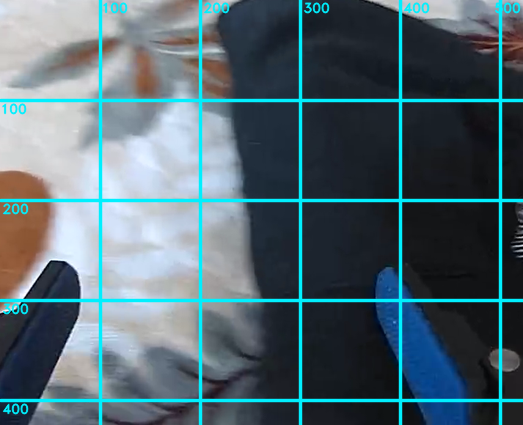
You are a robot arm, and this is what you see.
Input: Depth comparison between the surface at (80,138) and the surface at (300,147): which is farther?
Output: The surface at (80,138).
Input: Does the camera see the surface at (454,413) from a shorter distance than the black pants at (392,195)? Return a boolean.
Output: True
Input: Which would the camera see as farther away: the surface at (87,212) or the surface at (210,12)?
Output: The surface at (210,12).
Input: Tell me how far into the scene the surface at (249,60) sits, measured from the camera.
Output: 0.179 meters.
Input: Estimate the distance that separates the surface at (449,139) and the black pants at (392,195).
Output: 0.038 meters.
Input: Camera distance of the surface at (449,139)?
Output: 0.157 meters.
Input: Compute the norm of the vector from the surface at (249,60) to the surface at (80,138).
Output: 0.097 meters.
